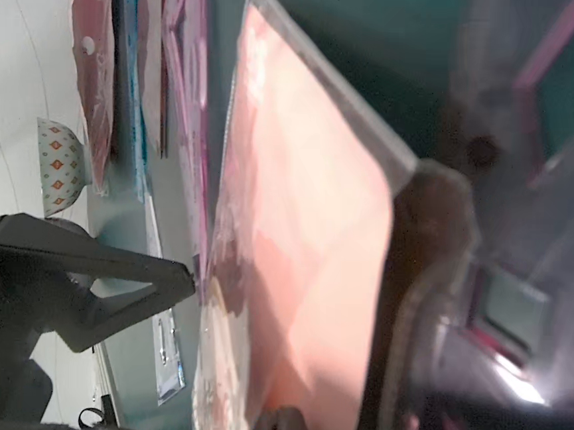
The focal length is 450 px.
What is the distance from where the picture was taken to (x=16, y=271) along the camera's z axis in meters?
0.174

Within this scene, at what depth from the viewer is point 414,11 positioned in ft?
0.236

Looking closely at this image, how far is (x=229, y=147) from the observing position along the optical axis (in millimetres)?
134

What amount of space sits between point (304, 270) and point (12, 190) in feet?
2.196

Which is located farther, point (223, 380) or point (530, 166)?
point (223, 380)

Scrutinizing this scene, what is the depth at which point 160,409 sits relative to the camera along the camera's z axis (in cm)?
27.4

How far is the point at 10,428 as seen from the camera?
12.6 cm

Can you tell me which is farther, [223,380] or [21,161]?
[21,161]

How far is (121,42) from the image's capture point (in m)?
0.292

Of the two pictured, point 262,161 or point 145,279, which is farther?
point 145,279

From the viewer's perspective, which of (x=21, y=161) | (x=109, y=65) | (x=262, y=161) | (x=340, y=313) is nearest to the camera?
(x=340, y=313)

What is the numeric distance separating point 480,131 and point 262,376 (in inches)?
3.20

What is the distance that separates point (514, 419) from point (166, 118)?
182mm

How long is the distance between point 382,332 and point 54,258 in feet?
0.463

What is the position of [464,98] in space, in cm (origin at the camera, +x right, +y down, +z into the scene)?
(2.6, -1.6, 6.6)

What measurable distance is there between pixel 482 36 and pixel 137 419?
1.246 ft

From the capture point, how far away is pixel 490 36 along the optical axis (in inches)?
2.39

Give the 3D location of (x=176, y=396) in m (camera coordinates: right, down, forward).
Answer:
(-0.057, 0.087, 0.233)

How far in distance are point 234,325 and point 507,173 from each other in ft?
0.307

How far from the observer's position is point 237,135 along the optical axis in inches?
4.94

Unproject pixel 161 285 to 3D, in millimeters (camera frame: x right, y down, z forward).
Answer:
(-52, 27, 184)

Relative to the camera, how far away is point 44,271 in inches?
6.92

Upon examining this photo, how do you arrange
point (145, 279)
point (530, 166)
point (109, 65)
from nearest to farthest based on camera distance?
point (530, 166), point (145, 279), point (109, 65)
